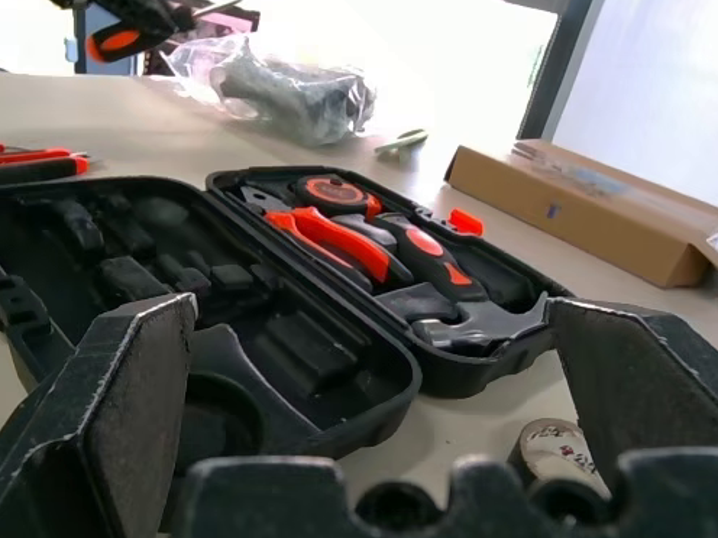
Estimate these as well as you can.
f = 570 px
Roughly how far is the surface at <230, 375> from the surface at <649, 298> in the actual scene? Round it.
Estimated: 0.37 meters.
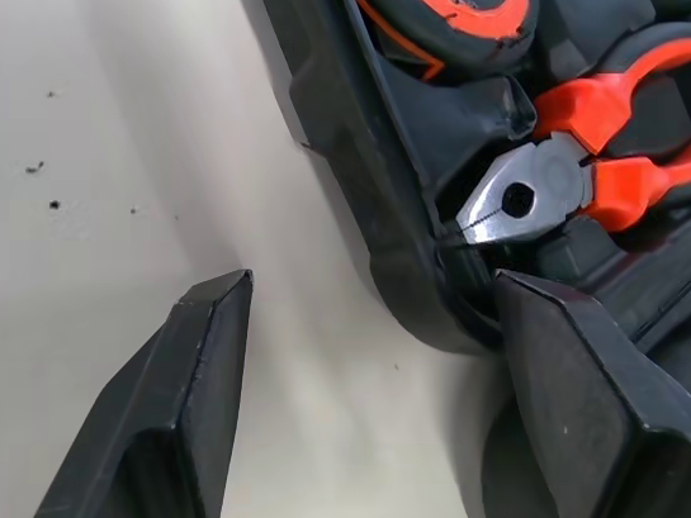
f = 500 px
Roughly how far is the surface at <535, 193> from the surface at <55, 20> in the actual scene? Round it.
Estimated: 0.11 meters.
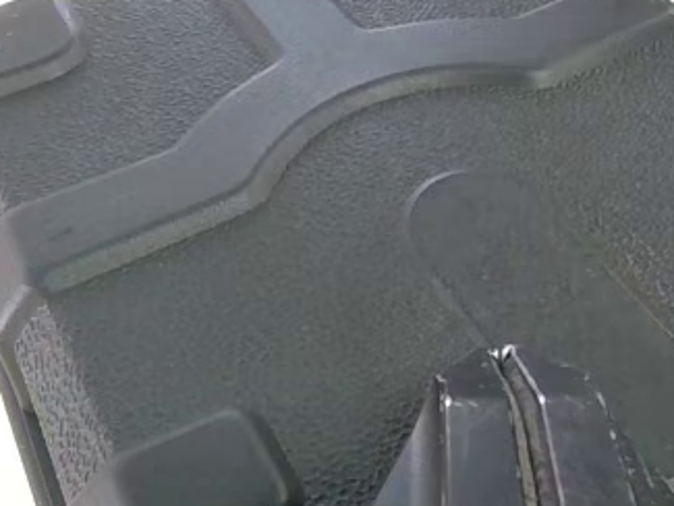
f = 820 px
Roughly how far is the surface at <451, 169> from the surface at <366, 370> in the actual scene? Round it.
Estimated: 0.04 meters.
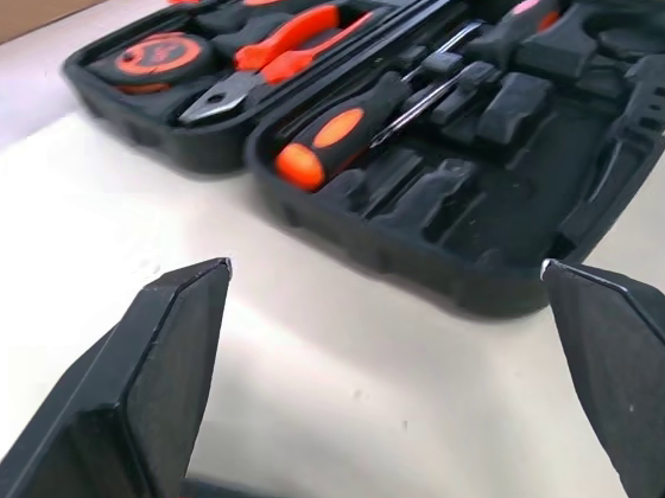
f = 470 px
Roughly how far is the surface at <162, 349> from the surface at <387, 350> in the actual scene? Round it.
Estimated: 0.10 meters.
